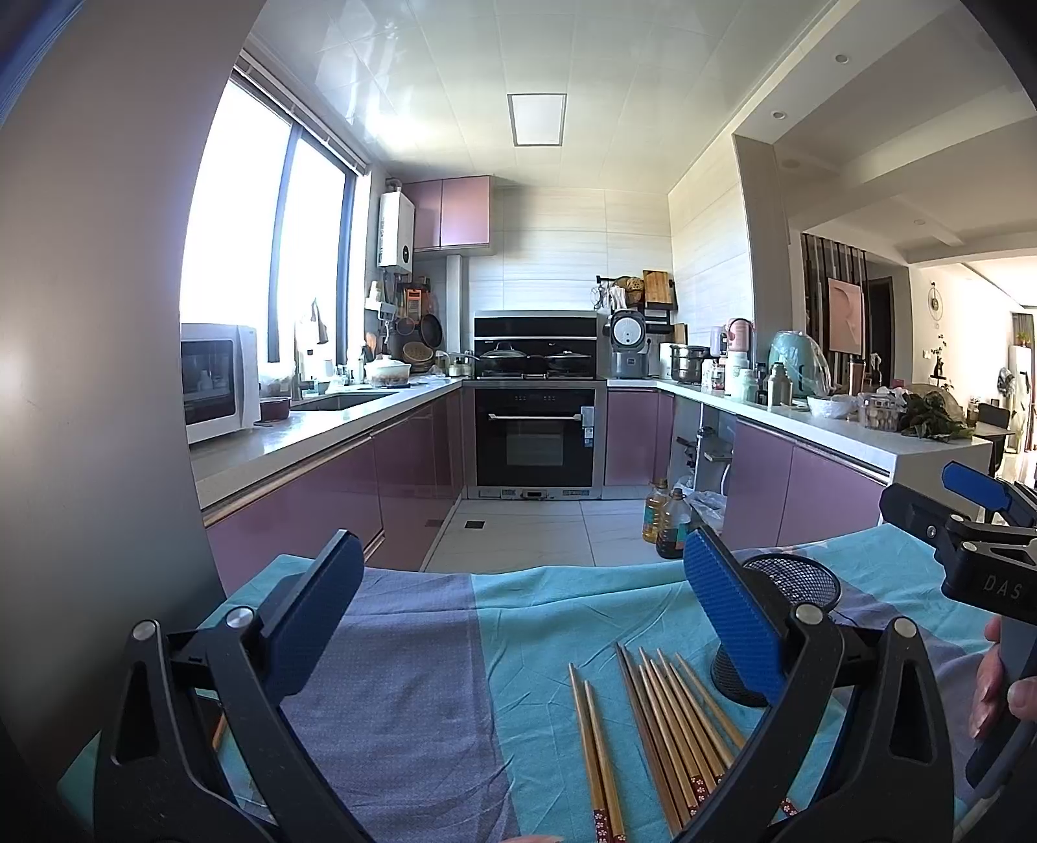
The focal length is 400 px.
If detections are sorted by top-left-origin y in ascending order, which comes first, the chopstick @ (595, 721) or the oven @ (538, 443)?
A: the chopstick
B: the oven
B: the oven
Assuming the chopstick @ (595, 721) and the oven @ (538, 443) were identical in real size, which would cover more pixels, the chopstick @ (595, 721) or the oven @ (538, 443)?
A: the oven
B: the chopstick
B: the chopstick
